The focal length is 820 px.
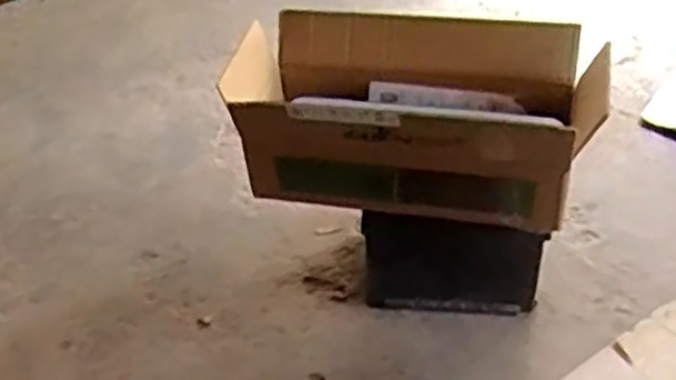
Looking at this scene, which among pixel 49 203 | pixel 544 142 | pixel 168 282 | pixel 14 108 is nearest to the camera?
pixel 544 142

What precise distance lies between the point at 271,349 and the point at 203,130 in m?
0.450

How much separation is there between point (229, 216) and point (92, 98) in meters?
0.430

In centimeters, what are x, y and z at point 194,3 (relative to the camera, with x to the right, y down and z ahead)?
(-29.3, -38.1, 167.2)

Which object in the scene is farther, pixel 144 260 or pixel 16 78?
pixel 16 78

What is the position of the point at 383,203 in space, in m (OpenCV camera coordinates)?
(0.055, 0.017, 0.988)

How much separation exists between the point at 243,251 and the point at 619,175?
22.74 inches

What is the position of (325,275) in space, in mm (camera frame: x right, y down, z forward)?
(-18, 122, 1175)

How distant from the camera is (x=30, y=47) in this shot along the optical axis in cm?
162.9

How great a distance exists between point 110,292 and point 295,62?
0.436 m

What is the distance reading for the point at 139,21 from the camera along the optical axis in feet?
5.468

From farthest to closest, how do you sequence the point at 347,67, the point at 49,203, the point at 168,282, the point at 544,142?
the point at 49,203, the point at 168,282, the point at 347,67, the point at 544,142

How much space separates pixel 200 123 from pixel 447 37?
1.803 feet

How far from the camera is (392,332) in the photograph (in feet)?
3.591

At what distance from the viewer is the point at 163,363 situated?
3.619 feet

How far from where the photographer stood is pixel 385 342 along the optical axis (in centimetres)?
108.7

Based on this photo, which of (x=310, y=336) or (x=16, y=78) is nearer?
(x=310, y=336)

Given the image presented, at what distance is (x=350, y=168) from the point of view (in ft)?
3.128

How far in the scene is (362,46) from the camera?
40.66 inches

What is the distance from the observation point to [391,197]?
3.202ft

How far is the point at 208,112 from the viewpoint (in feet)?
4.683

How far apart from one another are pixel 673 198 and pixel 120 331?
82.2 centimetres

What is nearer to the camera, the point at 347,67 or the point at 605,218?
the point at 347,67
